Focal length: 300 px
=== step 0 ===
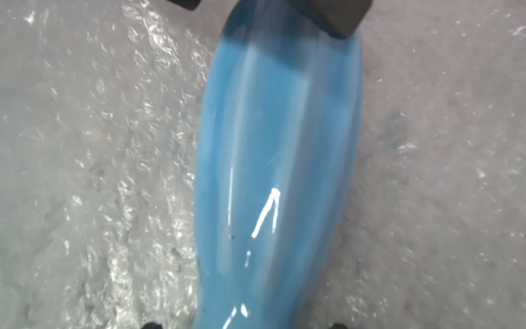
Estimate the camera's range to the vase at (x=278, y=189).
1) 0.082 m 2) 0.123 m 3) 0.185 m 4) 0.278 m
1) 0.082 m

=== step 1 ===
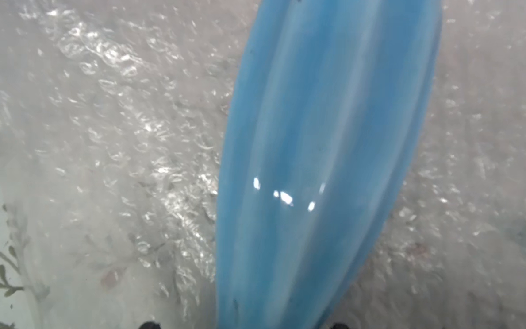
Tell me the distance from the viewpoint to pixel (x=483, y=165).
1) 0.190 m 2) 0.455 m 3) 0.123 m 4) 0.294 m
3) 0.123 m

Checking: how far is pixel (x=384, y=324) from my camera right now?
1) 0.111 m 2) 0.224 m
1) 0.111 m

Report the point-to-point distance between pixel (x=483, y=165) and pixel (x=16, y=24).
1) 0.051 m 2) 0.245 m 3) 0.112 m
2) 0.245 m

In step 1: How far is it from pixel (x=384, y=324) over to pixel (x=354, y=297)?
0.013 m

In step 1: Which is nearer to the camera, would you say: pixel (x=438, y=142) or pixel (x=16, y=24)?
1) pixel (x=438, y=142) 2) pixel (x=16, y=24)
1) pixel (x=438, y=142)

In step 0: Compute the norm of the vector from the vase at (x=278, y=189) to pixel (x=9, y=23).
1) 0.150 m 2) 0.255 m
2) 0.255 m

